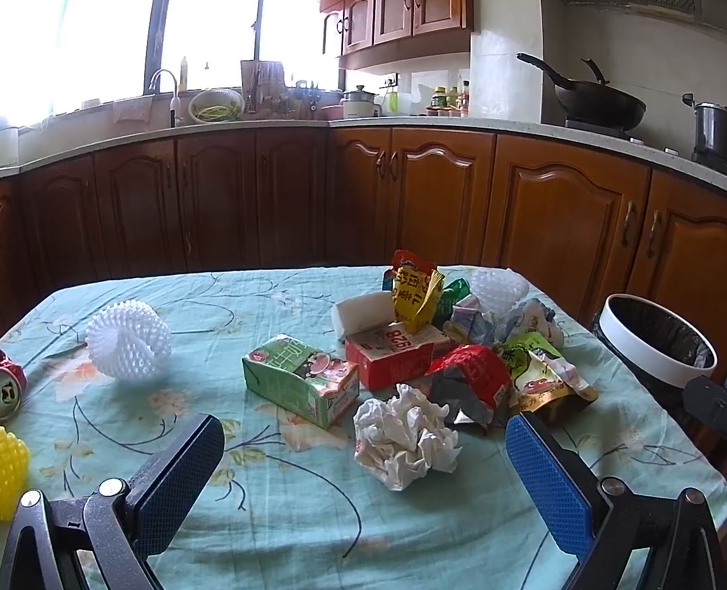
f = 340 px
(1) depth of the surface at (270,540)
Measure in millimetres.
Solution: ~142 millimetres
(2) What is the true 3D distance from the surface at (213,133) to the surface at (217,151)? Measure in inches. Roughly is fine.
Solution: ~3 inches
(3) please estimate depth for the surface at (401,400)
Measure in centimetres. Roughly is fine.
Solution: ~20 centimetres
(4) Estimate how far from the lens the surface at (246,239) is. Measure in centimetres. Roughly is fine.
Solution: ~143 centimetres
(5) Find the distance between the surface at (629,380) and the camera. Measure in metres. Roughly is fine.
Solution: ~0.27 metres
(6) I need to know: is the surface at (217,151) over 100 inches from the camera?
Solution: no
